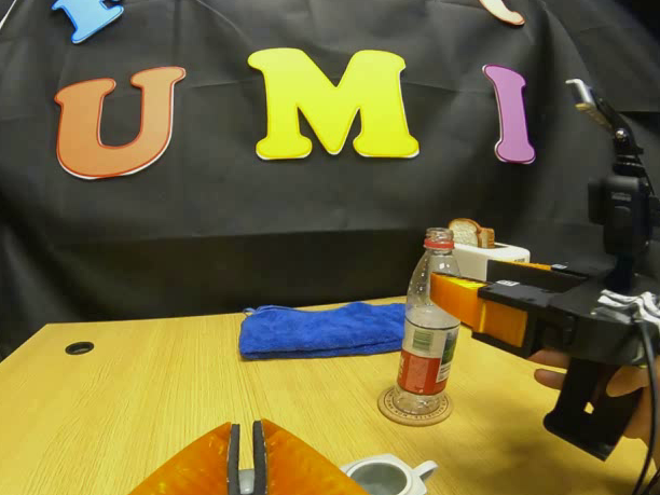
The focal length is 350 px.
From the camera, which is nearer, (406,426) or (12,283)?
(406,426)

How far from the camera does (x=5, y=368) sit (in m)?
0.30

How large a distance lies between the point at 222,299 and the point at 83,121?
51.9 cm

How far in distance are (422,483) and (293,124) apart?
64.2cm

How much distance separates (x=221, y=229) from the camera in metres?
0.60

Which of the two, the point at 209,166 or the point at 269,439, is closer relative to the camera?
the point at 269,439

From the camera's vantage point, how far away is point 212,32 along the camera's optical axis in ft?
1.92

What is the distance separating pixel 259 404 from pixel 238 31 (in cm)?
77.9

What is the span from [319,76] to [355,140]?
0.558 ft

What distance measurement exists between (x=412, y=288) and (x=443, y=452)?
0.595ft

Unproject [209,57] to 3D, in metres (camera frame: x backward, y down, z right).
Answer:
(-0.593, -0.463, -0.218)

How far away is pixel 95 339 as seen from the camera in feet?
1.52

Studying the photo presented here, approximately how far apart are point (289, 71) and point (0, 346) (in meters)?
0.93

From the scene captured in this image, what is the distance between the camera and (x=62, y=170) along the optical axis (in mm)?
520

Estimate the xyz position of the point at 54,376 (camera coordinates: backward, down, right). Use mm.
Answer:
(-320, 193, -361)

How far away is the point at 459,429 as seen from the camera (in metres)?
0.29

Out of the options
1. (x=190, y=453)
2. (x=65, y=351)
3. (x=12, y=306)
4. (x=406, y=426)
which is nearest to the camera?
(x=190, y=453)

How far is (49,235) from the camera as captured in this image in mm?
518

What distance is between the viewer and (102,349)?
429 millimetres

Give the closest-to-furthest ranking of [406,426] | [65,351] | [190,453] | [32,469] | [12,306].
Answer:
1. [190,453]
2. [32,469]
3. [406,426]
4. [65,351]
5. [12,306]

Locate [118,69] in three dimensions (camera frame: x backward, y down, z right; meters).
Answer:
(-0.553, -0.464, -0.419)

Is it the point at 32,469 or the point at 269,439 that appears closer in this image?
the point at 269,439

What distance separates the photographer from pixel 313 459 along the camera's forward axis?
101 millimetres
